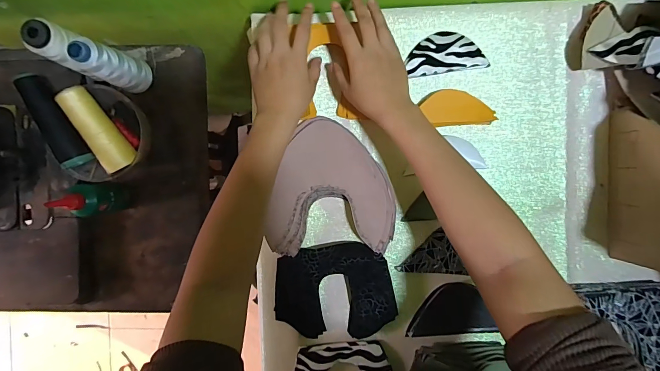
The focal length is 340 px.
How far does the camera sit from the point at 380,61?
395mm

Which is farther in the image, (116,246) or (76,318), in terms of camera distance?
(76,318)

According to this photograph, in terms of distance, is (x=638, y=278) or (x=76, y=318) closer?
(x=638, y=278)

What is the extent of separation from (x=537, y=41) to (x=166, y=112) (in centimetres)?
51.8

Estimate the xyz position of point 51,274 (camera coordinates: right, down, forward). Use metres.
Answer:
(-0.395, 0.126, 0.479)

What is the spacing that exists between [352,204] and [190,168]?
24.2cm

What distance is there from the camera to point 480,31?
0.452m

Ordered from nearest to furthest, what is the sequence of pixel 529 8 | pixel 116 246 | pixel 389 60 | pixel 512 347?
1. pixel 512 347
2. pixel 389 60
3. pixel 529 8
4. pixel 116 246

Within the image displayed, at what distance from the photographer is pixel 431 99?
17.56 inches

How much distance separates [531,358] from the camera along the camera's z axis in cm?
25.8

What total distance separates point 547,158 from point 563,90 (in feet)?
0.299

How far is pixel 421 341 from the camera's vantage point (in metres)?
0.480

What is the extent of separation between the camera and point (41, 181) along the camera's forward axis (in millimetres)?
476

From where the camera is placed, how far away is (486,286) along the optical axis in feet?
1.062

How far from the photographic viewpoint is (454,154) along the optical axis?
367mm

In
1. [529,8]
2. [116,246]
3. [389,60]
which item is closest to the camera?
[389,60]

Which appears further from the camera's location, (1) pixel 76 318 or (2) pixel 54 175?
(1) pixel 76 318

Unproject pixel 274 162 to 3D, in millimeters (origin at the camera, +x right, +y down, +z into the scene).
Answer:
(-62, -26, 377)

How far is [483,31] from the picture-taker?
1.483 ft

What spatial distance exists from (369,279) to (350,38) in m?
0.311

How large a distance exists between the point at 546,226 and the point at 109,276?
626mm

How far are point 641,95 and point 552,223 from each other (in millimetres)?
187

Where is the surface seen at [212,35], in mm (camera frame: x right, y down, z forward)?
(-189, -242, 546)
